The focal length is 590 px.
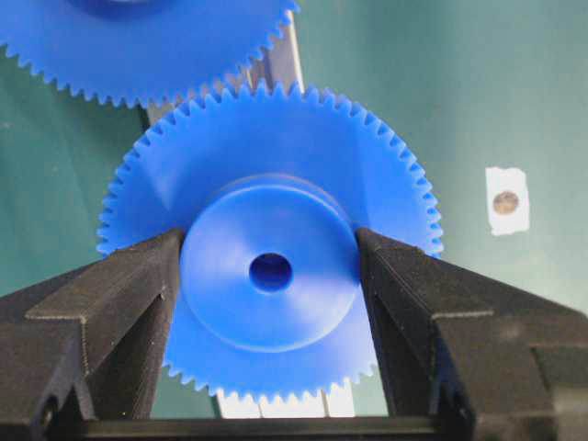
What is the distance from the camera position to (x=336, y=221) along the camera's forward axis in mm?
143

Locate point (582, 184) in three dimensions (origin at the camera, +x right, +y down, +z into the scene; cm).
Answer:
(14.6, -1.6, 28.4)

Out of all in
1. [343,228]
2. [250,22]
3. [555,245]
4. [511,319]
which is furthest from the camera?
[555,245]

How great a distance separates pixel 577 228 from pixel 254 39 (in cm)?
19.8

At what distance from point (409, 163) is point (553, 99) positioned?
149 mm

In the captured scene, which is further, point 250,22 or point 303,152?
point 250,22

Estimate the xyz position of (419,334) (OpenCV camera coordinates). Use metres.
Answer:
(0.023, 0.020, 0.099)

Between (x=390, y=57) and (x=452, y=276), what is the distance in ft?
0.542

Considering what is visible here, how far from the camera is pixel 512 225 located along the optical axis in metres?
0.294

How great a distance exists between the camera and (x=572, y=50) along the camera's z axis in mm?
254

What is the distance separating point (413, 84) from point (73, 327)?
20.7 centimetres

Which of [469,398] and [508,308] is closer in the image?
[469,398]

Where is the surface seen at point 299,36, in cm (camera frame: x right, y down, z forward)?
(0.7, -7.8, 25.3)

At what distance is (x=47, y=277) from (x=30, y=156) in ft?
0.211

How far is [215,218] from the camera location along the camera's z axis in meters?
0.143

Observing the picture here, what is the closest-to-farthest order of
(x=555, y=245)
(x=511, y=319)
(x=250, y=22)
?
1. (x=511, y=319)
2. (x=250, y=22)
3. (x=555, y=245)

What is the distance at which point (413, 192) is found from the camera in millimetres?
155

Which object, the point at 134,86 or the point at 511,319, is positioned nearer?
the point at 511,319

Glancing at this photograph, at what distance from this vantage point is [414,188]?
0.509 ft

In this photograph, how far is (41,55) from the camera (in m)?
0.199

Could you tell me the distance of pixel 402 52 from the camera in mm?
257

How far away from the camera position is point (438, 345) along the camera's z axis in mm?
91

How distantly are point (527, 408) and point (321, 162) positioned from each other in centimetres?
9.1
